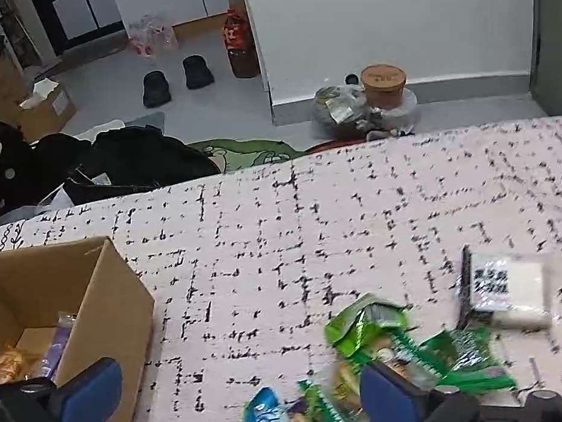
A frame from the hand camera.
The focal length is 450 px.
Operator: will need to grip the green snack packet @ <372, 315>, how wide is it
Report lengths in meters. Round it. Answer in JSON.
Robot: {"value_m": 0.03}
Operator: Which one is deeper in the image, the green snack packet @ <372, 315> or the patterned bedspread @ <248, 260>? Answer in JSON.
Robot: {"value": "patterned bedspread"}
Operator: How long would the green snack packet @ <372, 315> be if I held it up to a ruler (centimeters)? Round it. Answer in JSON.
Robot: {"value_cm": 6}
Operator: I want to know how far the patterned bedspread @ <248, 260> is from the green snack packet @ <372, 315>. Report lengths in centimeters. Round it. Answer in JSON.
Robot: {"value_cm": 14}
